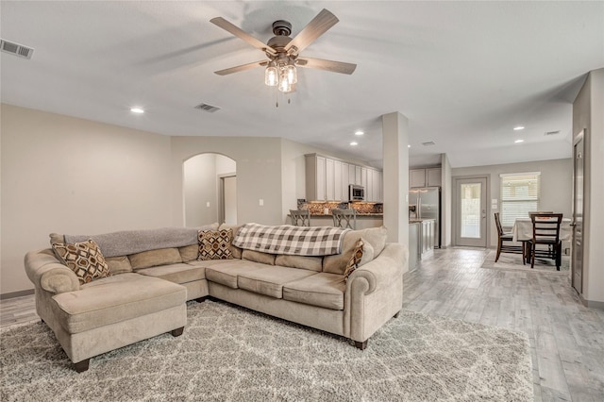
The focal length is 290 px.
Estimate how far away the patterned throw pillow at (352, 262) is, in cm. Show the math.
Edges: (362, 240), (345, 281)
True size ≈ 40.6 cm
Size in the image = sqrt((362 - 345)^2 + (281 - 240)^2) = 44 px
Depth = focal length * true size / size in the image = 290 * 40.6 / 44 = 267.6 cm
